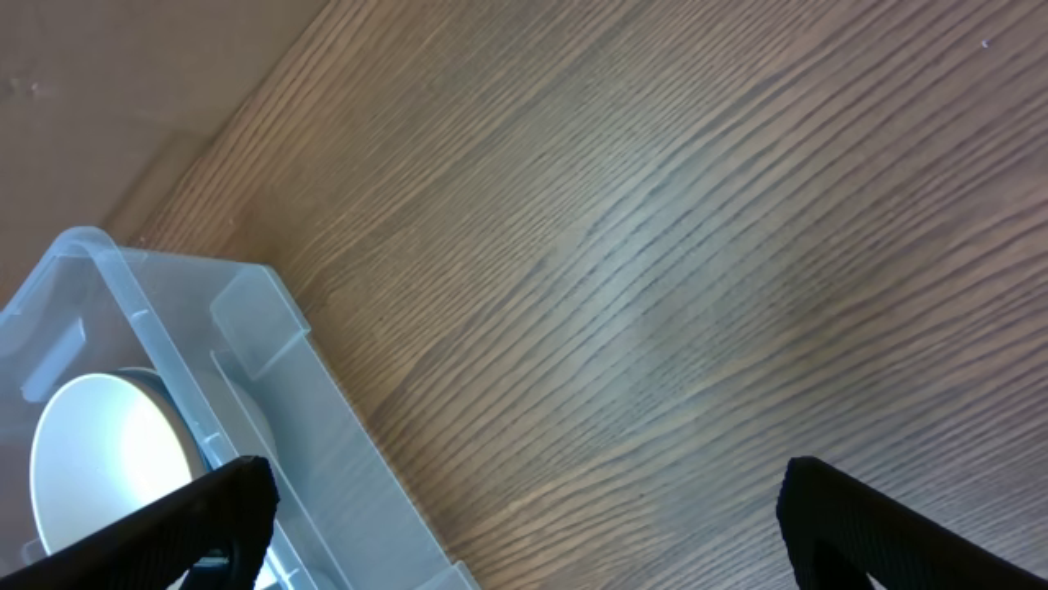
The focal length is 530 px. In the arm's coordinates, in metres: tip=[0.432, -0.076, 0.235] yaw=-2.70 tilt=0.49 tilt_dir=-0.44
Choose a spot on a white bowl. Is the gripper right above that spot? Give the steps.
White bowl: at (115, 458)
Going straight down, the gripper lands at: (649, 331)
Offset right in the picture ≈ -0.371 m
Offset up in the picture ≈ -0.104 m
Picture right, in the arm's axes = (cos(yaw), sin(yaw)) = (cos(-2.70), sin(-2.70)) = (-0.904, -0.427)
Picture up, in the arm's axes = (-sin(yaw), cos(yaw)) = (0.427, -0.904)
Move = offset right × picture right + offset up × picture up = -0.371 × (-0.904, -0.427) + (-0.104) × (0.427, -0.904) = (0.291, 0.252) m
Goal = tip + move = (0.432, -0.076) + (0.291, 0.252) = (0.723, 0.176) m
Length of the move = √(0.291² + 0.252²) = 0.385 m
Lined up (within 0.02 m)? 0.385 ≥ 0.02, so no
